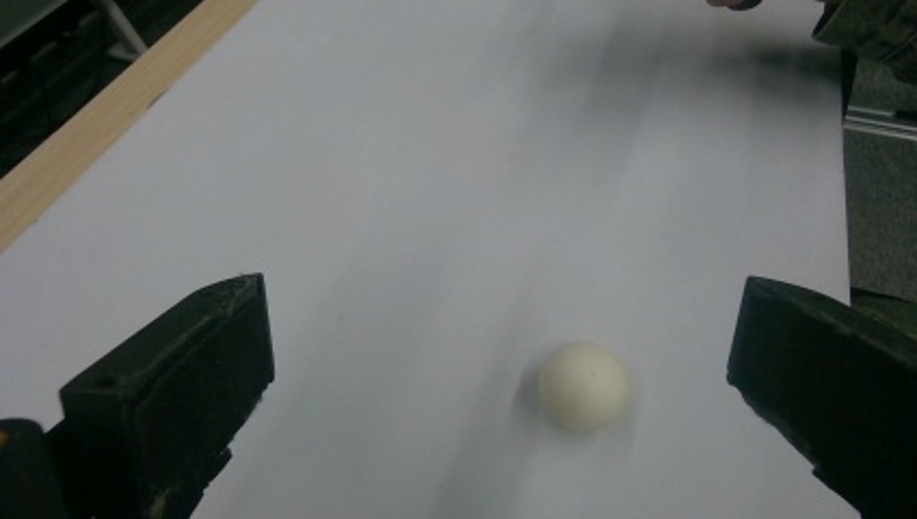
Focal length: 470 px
<question>How far is the ball from me, looking through this camera? Give it in centimeters. Format: JSON</question>
<answer>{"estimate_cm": 20.1}</answer>
<question>Width of the ball please. Give it in centimeters. Format: JSON</question>
<answer>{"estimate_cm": 3.8}</answer>
